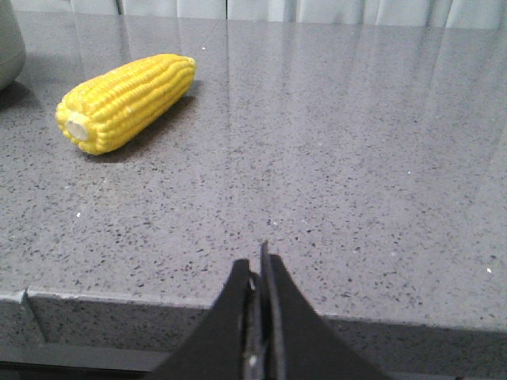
<question>Q: fingertip offset to the corn in gripper frame? I need it in inches.</question>
<answer>4.0 left, 0.9 up, 6.6 forward</answer>
